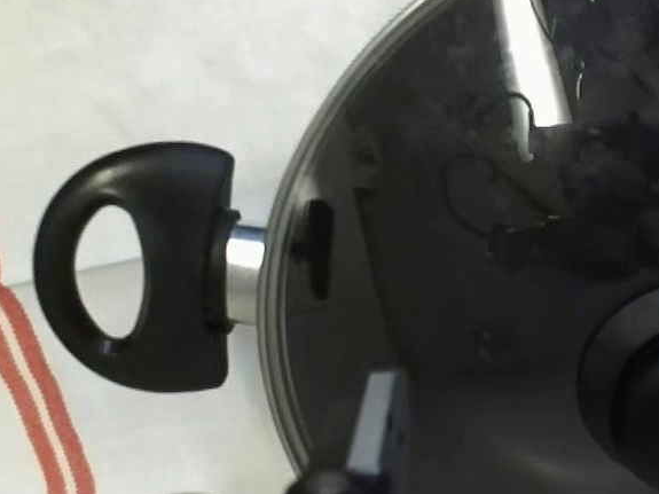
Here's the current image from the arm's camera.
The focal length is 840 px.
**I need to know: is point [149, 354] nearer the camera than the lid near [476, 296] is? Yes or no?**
No

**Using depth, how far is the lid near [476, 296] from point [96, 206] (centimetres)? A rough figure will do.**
~12 cm

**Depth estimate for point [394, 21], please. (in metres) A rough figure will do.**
~0.24 m

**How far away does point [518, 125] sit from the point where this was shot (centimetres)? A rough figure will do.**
~24 cm

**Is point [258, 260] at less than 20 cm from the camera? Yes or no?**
No

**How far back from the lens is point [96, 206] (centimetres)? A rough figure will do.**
~28 cm

